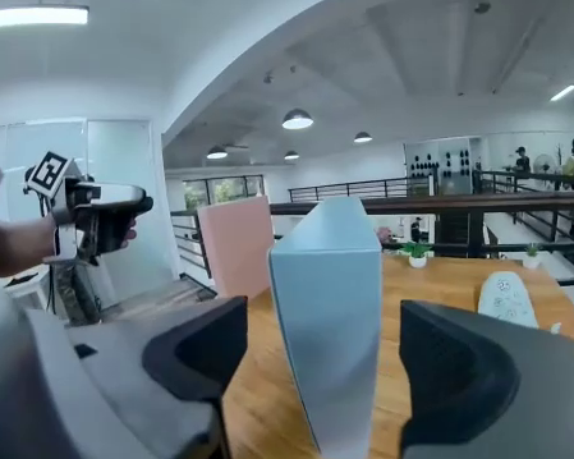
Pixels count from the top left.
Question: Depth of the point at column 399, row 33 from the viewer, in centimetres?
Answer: Its depth is about 187.8 centimetres.

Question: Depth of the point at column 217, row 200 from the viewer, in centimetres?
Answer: Close to 689.8 centimetres.

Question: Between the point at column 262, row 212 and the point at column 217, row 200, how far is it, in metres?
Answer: ~6.752 metres

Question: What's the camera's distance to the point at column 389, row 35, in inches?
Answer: Approximately 77.3 inches.

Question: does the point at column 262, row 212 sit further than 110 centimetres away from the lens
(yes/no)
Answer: No

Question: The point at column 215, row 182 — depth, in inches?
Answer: About 264.6 inches.

